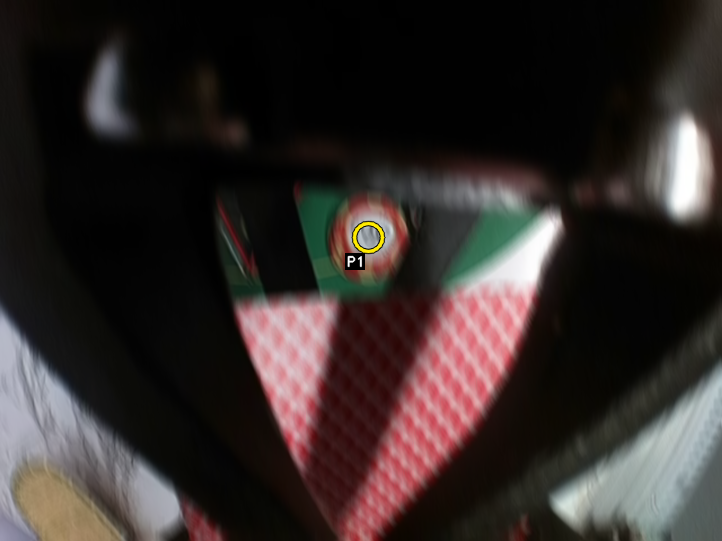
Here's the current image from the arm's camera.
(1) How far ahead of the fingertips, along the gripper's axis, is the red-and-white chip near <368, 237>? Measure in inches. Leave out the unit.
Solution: 5.2
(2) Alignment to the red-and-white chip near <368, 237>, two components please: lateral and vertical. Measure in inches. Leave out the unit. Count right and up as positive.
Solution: (+0.0, +0.9)
